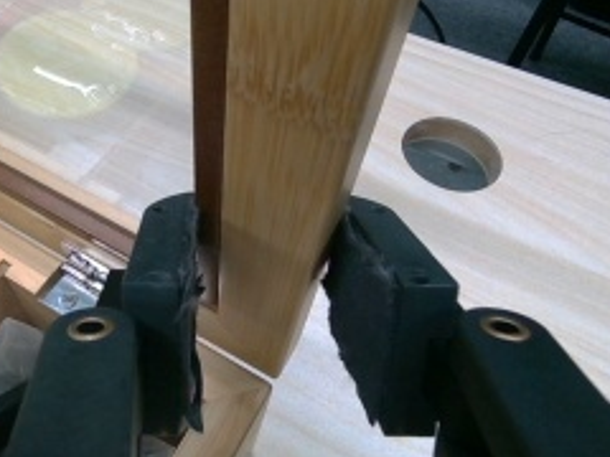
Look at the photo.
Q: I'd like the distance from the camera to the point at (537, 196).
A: 28.8 centimeters
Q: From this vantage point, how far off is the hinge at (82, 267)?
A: 14.6 centimeters
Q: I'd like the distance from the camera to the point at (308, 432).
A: 20.7 centimeters
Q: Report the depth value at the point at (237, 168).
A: 8.0 centimeters
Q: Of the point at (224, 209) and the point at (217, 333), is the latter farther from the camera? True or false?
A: true
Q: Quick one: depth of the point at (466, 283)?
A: 25.3 centimeters
